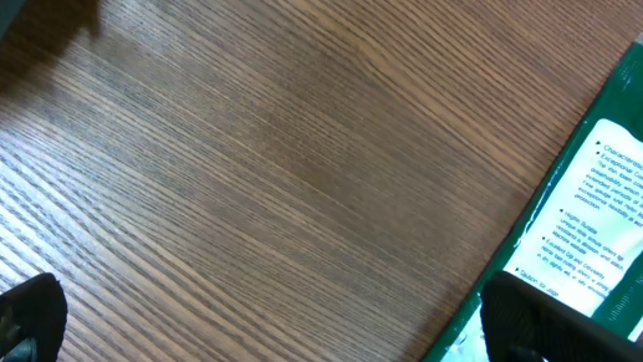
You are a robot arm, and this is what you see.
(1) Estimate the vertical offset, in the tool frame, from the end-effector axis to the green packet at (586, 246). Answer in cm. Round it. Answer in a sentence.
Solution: Move 5 centimeters down.
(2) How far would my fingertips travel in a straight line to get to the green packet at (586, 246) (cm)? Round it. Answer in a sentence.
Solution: Distance is 17 centimeters.
